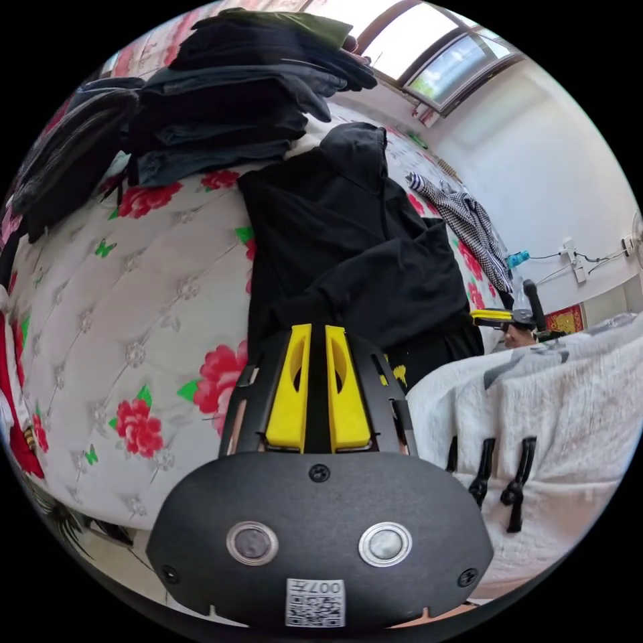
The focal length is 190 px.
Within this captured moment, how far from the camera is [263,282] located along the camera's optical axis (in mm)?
288

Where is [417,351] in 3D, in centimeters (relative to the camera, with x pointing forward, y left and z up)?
(36.5, -19.5, -5.1)

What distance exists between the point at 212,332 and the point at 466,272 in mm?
893

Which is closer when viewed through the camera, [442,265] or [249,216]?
[249,216]

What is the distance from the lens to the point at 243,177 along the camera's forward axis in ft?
0.977

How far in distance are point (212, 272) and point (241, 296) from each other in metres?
0.066

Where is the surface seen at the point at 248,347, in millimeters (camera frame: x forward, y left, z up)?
(259, 109, -28)

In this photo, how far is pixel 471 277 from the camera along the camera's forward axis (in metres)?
0.655

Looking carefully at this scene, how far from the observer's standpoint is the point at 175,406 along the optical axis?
20.3 centimetres

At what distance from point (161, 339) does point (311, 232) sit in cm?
30.8

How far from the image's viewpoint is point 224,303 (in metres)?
0.264

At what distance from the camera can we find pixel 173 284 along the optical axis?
238 millimetres

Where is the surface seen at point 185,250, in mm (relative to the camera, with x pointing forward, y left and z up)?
(256, 236, 131)

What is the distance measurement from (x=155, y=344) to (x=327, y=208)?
0.400 metres

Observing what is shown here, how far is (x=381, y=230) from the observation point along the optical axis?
0.407 metres

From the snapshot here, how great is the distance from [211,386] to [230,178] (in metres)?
0.439

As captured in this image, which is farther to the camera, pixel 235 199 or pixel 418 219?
pixel 418 219

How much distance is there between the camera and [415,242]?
1.462 ft

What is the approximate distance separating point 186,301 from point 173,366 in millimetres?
100

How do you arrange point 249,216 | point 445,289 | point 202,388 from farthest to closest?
1. point 445,289
2. point 249,216
3. point 202,388

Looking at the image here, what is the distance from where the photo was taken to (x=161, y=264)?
0.235 meters

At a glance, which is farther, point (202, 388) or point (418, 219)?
point (418, 219)

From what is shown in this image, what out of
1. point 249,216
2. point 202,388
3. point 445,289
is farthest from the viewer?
point 445,289
